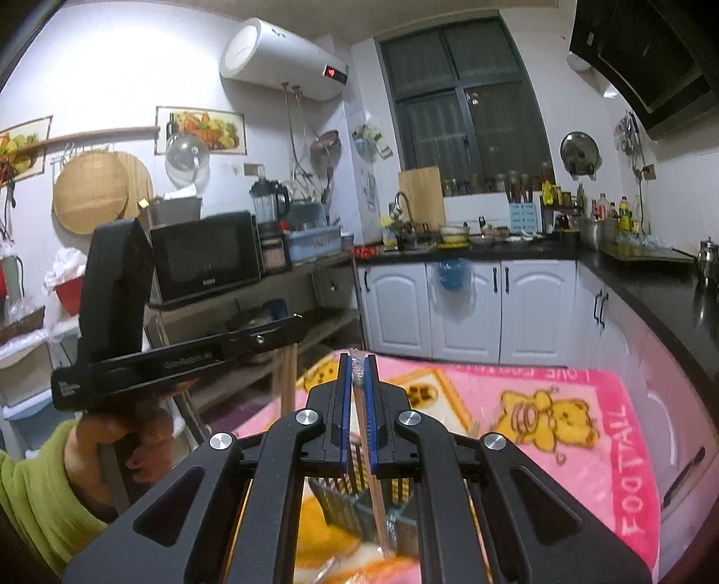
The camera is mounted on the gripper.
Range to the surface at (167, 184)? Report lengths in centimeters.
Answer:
101.1 centimeters
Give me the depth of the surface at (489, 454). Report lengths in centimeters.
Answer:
6.1 centimeters
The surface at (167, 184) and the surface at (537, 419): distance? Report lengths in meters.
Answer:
1.573 meters
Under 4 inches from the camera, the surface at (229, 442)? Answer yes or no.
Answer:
yes
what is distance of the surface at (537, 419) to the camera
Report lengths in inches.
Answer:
15.2 inches
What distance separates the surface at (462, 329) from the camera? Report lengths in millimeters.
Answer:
1450 millimeters
